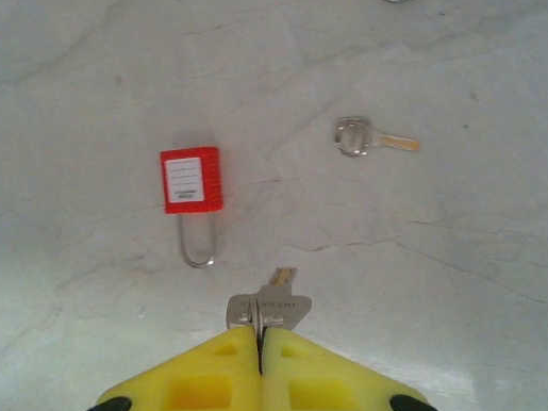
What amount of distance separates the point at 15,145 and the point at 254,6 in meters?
0.25

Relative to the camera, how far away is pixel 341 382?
71 mm

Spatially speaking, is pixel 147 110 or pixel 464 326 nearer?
pixel 464 326

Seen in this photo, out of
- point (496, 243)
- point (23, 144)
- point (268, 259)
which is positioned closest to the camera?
point (496, 243)

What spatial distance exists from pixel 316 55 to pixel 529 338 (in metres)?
0.21

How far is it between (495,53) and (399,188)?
92mm

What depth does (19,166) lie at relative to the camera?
1.196 feet

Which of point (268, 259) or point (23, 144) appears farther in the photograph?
point (23, 144)

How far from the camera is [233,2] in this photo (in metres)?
0.28

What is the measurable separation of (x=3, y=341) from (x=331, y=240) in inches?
13.44

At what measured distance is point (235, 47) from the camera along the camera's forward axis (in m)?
0.29

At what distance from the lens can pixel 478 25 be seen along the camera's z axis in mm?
238

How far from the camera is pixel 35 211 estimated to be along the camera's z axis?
0.36 m

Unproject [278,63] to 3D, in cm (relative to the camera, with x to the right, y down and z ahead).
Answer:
(0.3, -9.5, 27.8)

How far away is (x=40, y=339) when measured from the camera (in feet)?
1.24

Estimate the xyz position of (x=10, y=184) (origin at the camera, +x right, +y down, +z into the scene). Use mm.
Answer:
(-243, -19, 371)

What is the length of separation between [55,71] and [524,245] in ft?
1.20

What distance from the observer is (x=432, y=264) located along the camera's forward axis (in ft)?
0.86

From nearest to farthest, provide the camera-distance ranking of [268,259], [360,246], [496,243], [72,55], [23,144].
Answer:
[496,243] < [360,246] < [268,259] < [72,55] < [23,144]

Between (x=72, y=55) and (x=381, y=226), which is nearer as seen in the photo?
(x=381, y=226)

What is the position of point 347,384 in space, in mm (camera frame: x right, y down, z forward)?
(12, 29, 70)

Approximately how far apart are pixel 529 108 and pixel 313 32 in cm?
13.3

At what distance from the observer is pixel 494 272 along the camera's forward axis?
0.25m
